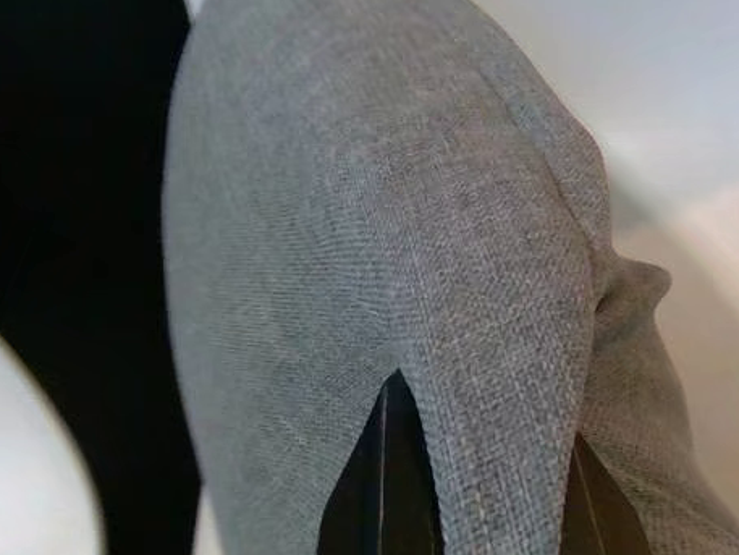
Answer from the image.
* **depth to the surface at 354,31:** 16.8 cm
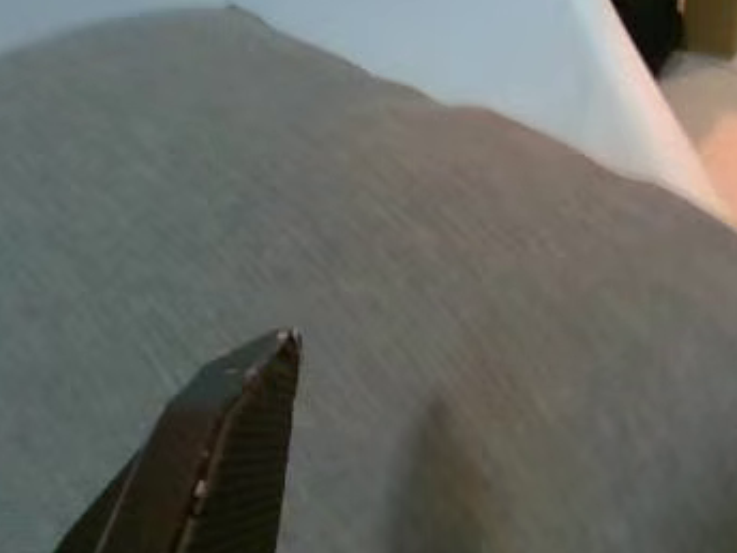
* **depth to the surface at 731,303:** 19.2 cm
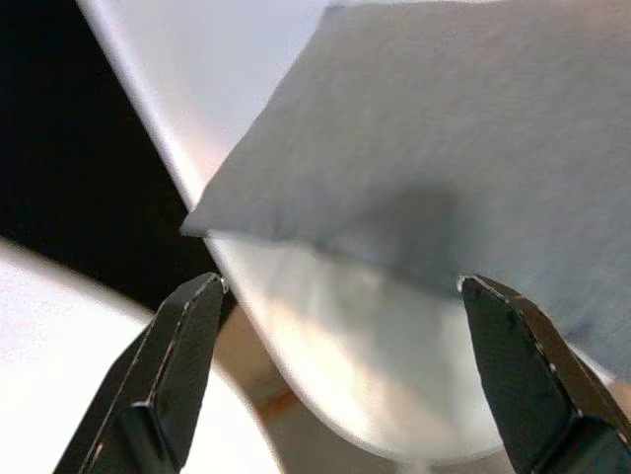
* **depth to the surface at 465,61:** 26.6 cm
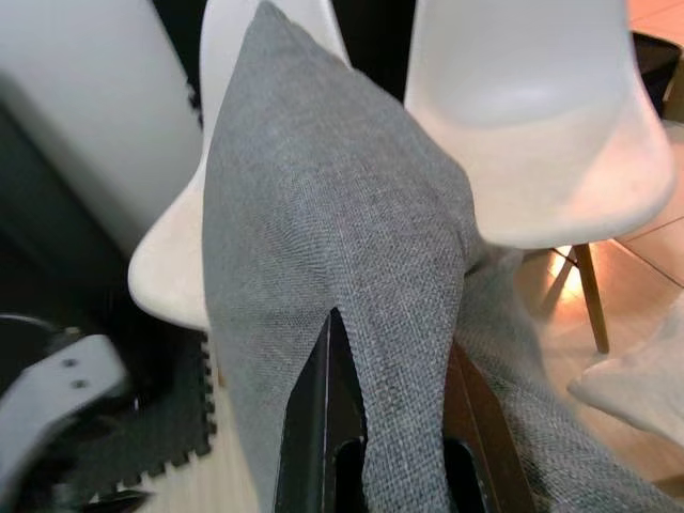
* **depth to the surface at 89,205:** 100.8 cm
